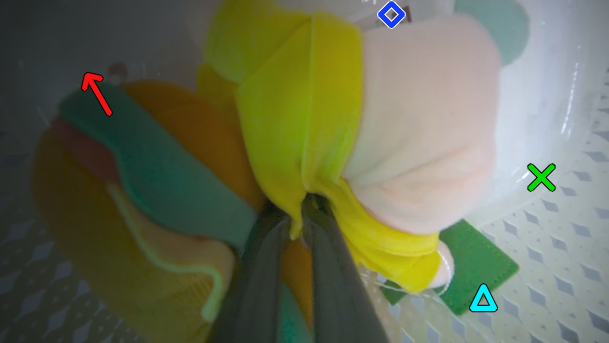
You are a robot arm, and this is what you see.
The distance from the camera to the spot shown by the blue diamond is 96 millimeters.
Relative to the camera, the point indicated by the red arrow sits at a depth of 109 millimeters.
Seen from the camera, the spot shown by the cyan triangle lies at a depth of 96 millimeters.
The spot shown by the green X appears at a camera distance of 116 millimeters.
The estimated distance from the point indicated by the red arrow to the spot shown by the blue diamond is 145 millimeters.
